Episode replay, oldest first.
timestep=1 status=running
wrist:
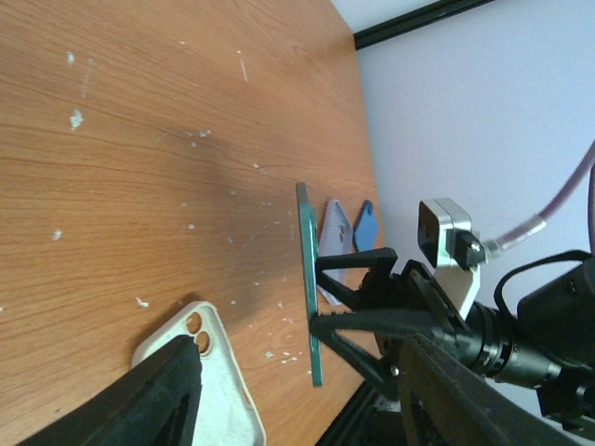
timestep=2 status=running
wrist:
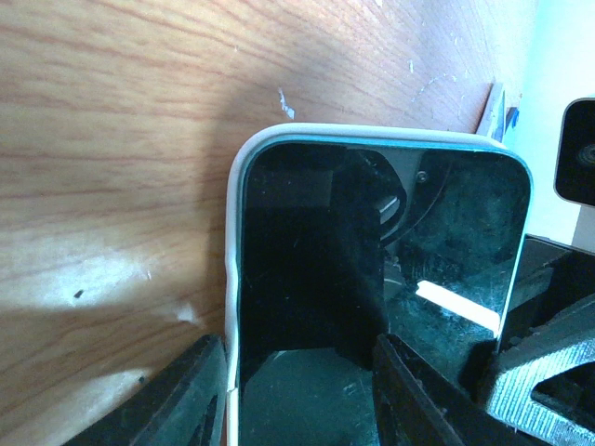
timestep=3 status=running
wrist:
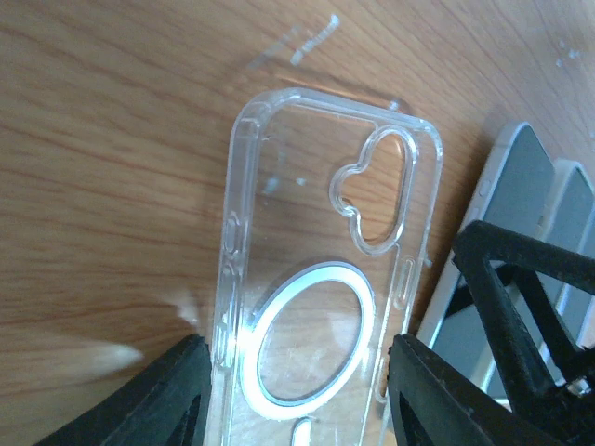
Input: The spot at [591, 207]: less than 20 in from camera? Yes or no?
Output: Yes
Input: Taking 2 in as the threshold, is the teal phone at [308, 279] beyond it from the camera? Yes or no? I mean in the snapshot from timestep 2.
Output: Yes
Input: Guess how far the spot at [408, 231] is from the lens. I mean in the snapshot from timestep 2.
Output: 3.7 in
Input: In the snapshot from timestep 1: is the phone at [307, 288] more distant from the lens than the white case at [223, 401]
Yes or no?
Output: No
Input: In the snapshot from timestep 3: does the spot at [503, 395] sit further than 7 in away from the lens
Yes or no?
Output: Yes
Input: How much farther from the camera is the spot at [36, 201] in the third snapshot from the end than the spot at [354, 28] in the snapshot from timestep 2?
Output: 2.4 in
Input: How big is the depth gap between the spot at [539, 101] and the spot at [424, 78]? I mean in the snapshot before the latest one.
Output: 16.9 in
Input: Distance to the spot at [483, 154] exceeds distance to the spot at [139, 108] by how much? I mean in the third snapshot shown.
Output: 3.6 in
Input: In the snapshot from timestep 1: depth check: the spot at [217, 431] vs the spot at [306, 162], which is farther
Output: The spot at [306, 162]
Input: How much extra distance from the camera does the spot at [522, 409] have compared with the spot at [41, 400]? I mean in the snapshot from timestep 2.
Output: 1.4 in
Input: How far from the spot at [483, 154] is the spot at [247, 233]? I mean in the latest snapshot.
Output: 4.9 in
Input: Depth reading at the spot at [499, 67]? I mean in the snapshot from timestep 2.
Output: 15.6 in
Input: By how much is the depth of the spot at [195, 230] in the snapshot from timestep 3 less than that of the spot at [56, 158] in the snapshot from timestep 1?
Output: 4.5 in
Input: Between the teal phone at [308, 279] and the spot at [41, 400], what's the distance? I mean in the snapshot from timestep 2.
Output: 2.3 in
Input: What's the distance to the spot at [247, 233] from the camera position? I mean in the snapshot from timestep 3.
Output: 3.9 in
